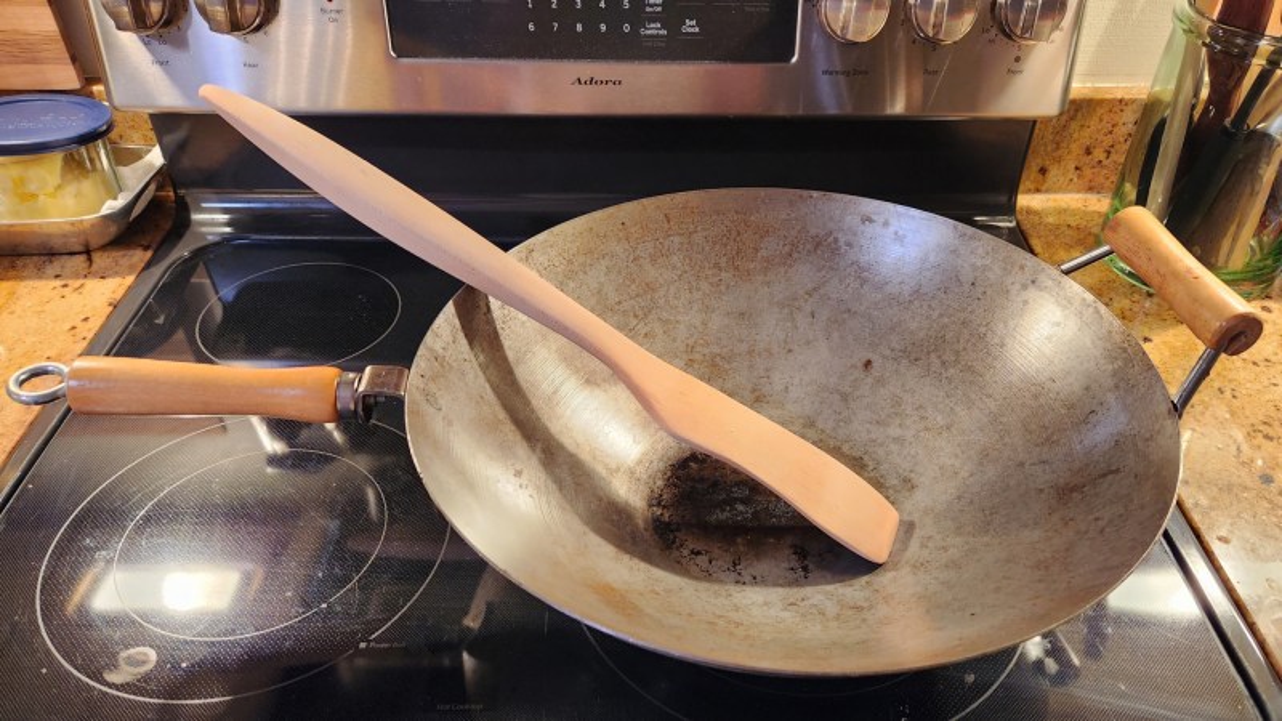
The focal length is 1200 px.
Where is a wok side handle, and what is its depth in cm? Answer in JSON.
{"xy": [196, 388], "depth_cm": 53.2}
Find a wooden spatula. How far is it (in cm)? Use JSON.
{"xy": [580, 326], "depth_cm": 57.0}
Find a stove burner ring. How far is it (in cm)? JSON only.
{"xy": [189, 652], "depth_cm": 52.2}
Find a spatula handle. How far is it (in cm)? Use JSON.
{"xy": [425, 229], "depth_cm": 56.2}
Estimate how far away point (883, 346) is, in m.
0.655
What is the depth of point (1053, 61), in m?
0.677
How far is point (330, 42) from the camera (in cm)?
67.4
